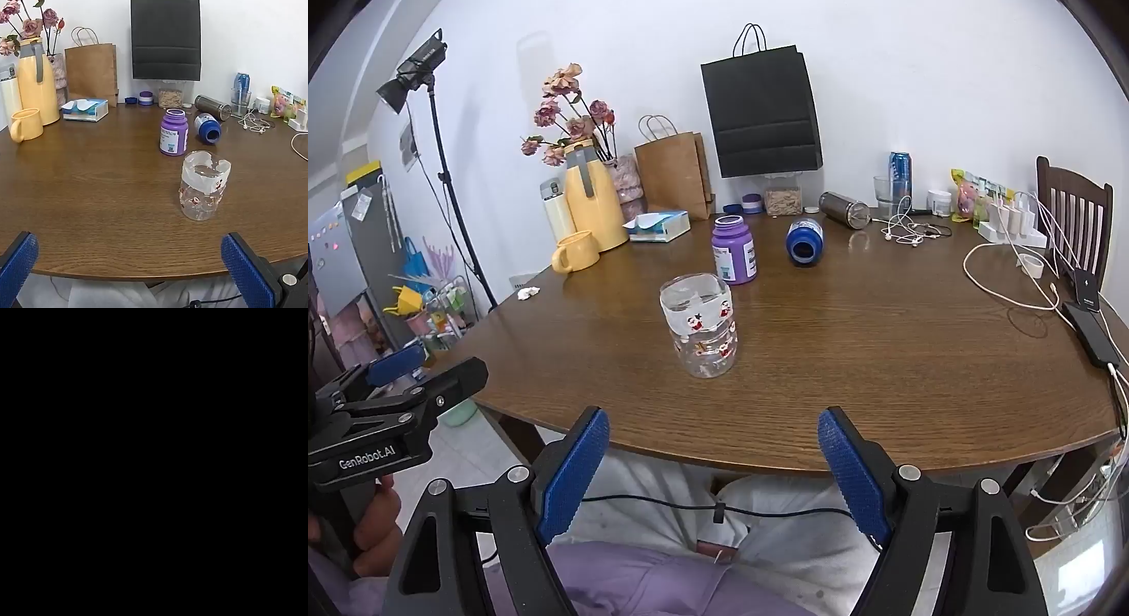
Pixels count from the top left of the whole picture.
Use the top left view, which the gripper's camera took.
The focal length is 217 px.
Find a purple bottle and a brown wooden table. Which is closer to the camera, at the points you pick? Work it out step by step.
Purple bottle: pixel (174, 132), depth ≈ 45.8 cm
Brown wooden table: pixel (78, 200), depth ≈ 36.8 cm
Depths: 36.8 < 45.8
Closer: brown wooden table
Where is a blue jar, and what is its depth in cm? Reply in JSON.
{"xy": [208, 127], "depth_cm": 51.7}
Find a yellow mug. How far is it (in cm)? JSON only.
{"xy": [27, 124], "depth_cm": 57.5}
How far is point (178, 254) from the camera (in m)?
0.270
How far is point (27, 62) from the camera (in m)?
0.568
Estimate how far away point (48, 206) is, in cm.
35.3
